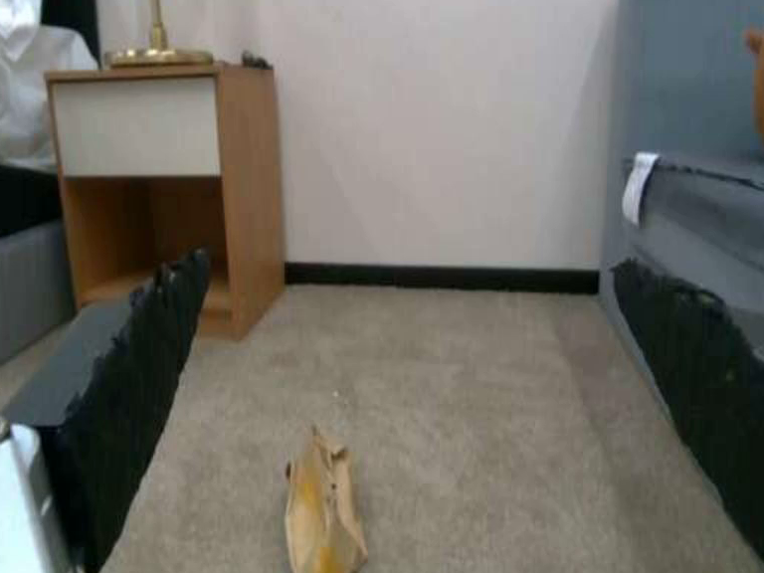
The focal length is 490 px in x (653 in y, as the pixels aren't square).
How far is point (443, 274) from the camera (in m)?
1.292
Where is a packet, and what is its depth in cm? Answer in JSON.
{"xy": [325, 512], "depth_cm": 54.7}
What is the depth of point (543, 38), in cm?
114.7
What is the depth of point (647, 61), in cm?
98.2
